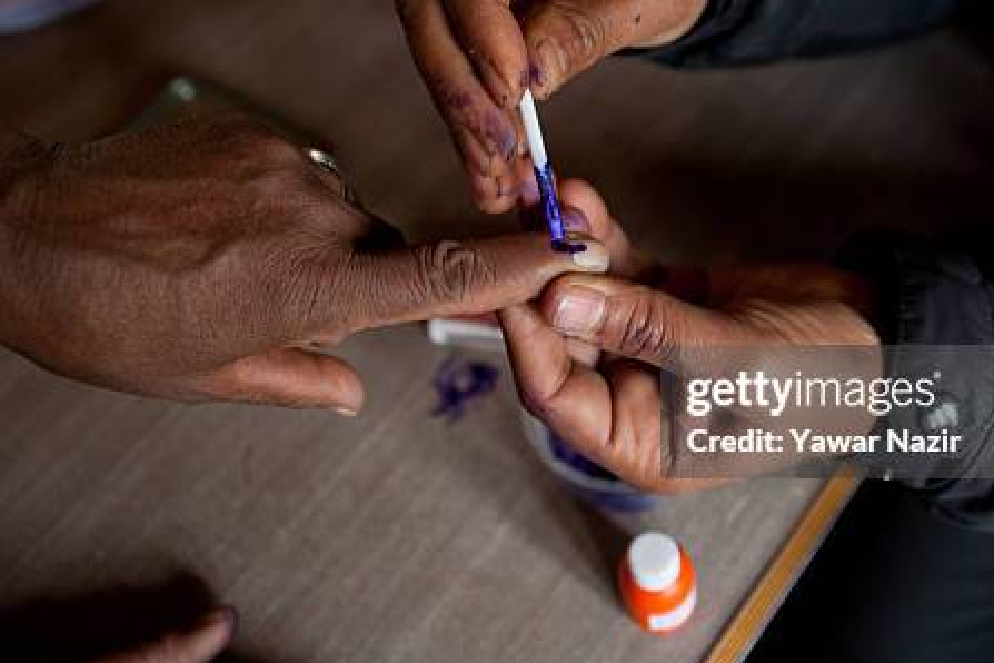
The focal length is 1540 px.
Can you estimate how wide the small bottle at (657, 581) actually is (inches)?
roughly 1.0in
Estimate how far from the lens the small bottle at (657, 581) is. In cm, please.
54.2cm or so.
